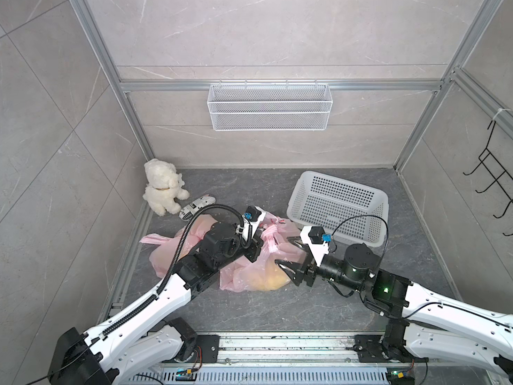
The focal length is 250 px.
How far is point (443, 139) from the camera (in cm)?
97.9
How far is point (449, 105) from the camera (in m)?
0.950
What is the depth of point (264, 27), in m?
0.802
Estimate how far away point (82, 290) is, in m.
0.792
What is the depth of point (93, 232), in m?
0.827
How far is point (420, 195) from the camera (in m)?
1.123
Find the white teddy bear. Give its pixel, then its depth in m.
(163, 191), 0.997 m
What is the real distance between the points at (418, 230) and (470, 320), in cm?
62.0
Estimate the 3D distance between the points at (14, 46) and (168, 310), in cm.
67.5
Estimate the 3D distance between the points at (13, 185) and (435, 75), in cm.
130.7
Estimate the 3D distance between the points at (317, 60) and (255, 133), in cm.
38.6
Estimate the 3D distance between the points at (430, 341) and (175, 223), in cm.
89.9
